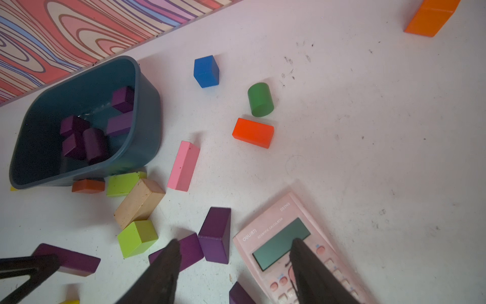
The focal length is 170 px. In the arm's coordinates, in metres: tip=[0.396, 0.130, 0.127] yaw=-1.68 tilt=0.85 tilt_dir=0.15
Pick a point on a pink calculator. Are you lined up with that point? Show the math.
Pink calculator: pixel (264, 240)
Spot straight below the gripper: (261, 234)
Gap right in the image ≈ 0.003 m
Gap up in the image ≈ -0.005 m
Image right, in the arm's axes = (cos(yaw), sin(yaw)) = (cos(-1.68), sin(-1.68)) = (-0.109, -0.994)
Image up, in the arm's axes = (-sin(yaw), cos(yaw)) = (0.994, -0.109)
Move = gap right * image right + gap up * image up = 0.003 * (-0.109, -0.994) + (-0.005) * (0.994, -0.109) = (-0.005, -0.002) m
Target = tip + move = (0.396, 0.130) + (-0.005, -0.002) = (0.391, 0.128) m
Distance to move = sqrt((-0.005)^2 + (-0.002)^2) = 0.005 m
Lined up (within 0.02 m)? 0.005 < 0.02, so yes
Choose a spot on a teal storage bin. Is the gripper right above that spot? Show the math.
Teal storage bin: pixel (80, 97)
Spot straight below the gripper: (261, 234)
Gap right in the image ≈ -0.326 m
Gap up in the image ≈ 0.213 m
Image right, in the arm's axes = (cos(yaw), sin(yaw)) = (cos(-1.68), sin(-1.68)) = (-0.109, -0.994)
Image up, in the arm's axes = (-sin(yaw), cos(yaw)) = (0.994, -0.109)
Move = gap right * image right + gap up * image up = -0.326 * (-0.109, -0.994) + 0.213 * (0.994, -0.109) = (0.247, 0.301) m
Target = tip + move = (0.396, 0.130) + (0.247, 0.301) = (0.643, 0.431) m
Distance to move = sqrt(0.247^2 + 0.301^2) = 0.389 m
Lined up (within 0.02 m)? 0.389 >= 0.02, so no
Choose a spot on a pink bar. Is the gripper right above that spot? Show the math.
Pink bar: pixel (186, 158)
Spot straight below the gripper: (261, 234)
Gap right in the image ≈ -0.095 m
Gap up in the image ≈ 0.085 m
Image right, in the arm's axes = (cos(yaw), sin(yaw)) = (cos(-1.68), sin(-1.68)) = (-0.109, -0.994)
Image up, in the arm's axes = (-sin(yaw), cos(yaw)) = (0.994, -0.109)
Move = gap right * image right + gap up * image up = -0.095 * (-0.109, -0.994) + 0.085 * (0.994, -0.109) = (0.095, 0.085) m
Target = tip + move = (0.396, 0.130) + (0.095, 0.085) = (0.491, 0.215) m
Distance to move = sqrt(0.095^2 + 0.085^2) = 0.127 m
Lined up (within 0.02 m)? 0.127 >= 0.02, so no
